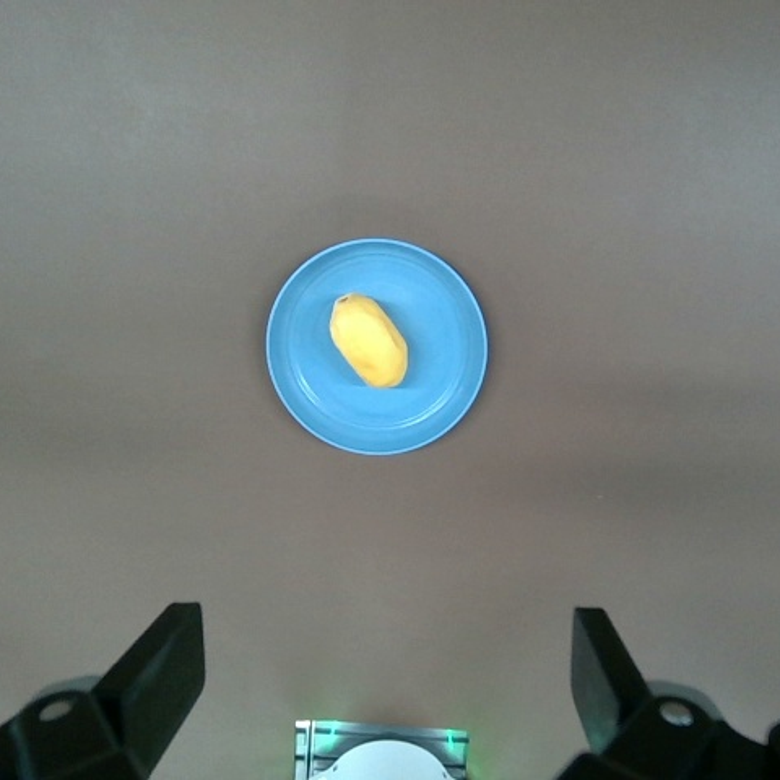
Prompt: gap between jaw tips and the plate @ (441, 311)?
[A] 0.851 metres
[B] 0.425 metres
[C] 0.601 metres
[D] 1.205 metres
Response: [B]

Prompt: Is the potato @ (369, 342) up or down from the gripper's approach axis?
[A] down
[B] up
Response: [B]

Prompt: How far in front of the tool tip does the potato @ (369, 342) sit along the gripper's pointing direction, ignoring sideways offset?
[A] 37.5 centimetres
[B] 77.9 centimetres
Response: [A]

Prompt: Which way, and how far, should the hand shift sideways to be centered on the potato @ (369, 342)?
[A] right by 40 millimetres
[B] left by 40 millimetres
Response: [B]

